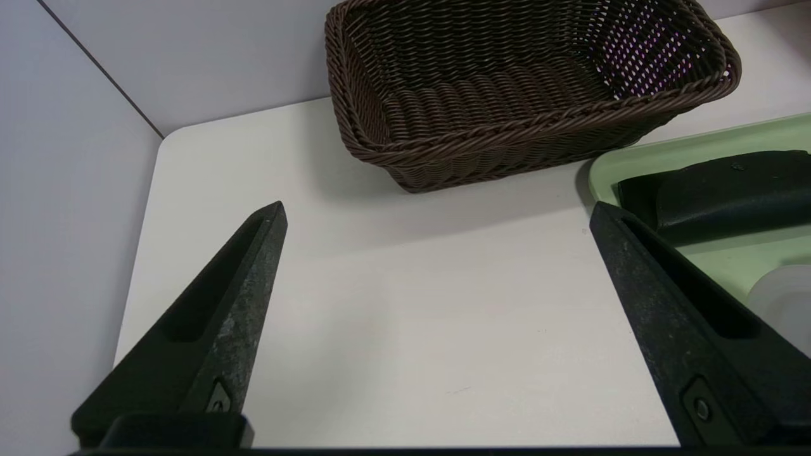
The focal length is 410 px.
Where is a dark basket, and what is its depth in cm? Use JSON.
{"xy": [525, 82], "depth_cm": 43.2}
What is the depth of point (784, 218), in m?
0.307
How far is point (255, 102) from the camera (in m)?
0.466
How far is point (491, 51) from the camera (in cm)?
43.0
